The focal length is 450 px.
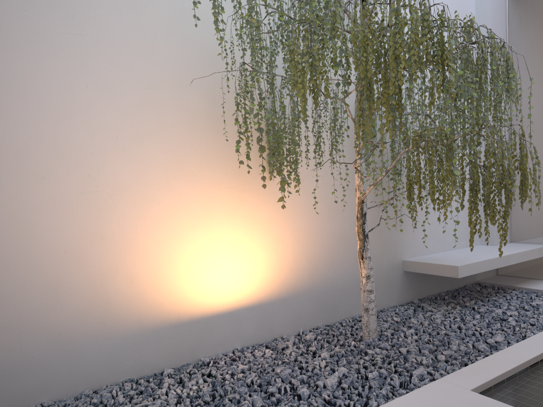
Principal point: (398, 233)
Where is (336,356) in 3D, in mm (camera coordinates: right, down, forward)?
(-383, 807, 2929)

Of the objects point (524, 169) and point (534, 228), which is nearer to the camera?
point (524, 169)

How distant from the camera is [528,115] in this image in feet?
8.81

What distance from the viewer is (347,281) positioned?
379cm

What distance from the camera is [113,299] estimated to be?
267cm

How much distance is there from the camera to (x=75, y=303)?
2.54 m

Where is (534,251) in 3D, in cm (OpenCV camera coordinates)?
(137, 18, 444)

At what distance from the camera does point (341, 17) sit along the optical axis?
2432 millimetres

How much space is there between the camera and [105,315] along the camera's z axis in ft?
8.67

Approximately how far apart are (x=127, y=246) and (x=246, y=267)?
2.51 ft

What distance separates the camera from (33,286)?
2.42 m

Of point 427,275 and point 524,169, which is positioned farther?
point 427,275

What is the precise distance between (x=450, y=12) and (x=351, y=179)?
83.1 inches

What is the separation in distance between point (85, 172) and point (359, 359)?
1968mm

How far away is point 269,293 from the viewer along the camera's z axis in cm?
332

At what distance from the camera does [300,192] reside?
11.4 feet

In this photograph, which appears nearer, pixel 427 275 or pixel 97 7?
pixel 97 7

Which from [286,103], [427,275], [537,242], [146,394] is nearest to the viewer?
[146,394]

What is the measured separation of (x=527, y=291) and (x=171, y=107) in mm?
3433

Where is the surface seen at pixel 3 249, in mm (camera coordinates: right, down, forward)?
(-2054, 85, 2332)

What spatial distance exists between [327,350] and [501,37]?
3.68 metres

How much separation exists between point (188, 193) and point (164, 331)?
898mm

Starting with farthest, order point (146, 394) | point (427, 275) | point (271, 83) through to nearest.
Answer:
point (427, 275) > point (271, 83) > point (146, 394)
